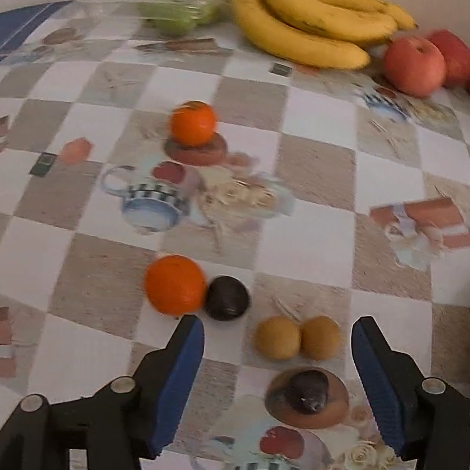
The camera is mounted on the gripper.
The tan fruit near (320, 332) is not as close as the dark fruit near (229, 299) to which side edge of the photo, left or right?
left
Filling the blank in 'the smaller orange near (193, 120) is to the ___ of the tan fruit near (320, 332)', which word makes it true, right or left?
left
